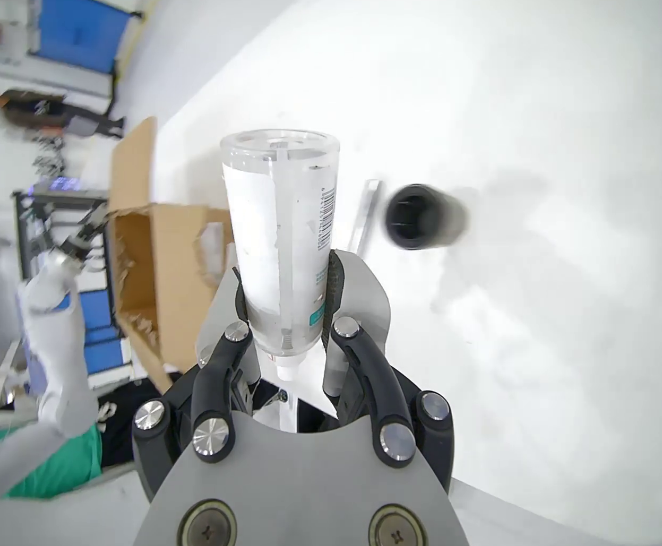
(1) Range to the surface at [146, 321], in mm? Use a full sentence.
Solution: The distance from the camera to the surface at [146, 321] is 469 mm.
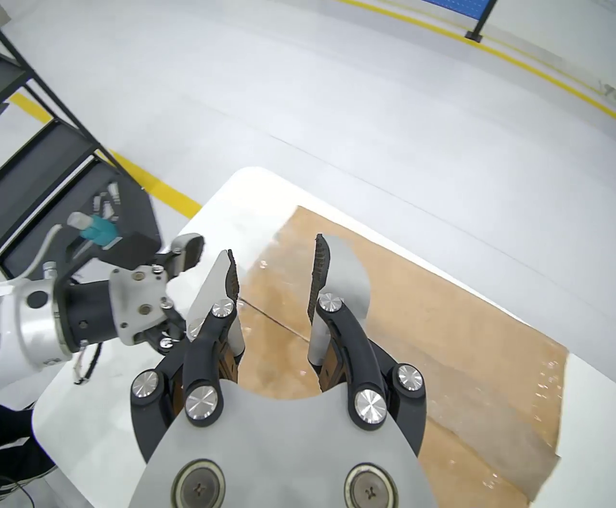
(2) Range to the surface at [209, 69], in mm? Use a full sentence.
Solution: The distance from the camera to the surface at [209, 69] is 1517 mm.
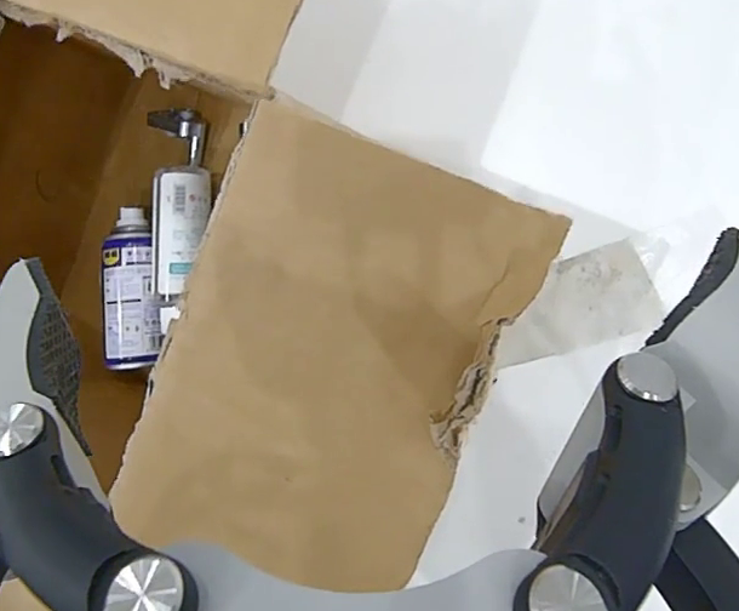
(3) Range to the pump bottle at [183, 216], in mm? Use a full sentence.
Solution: The distance from the camera to the pump bottle at [183, 216] is 387 mm.
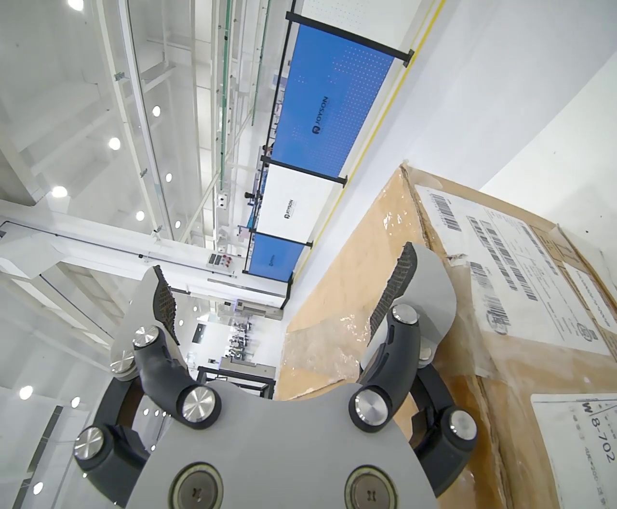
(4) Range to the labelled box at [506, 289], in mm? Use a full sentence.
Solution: The distance from the camera to the labelled box at [506, 289] is 110 mm.
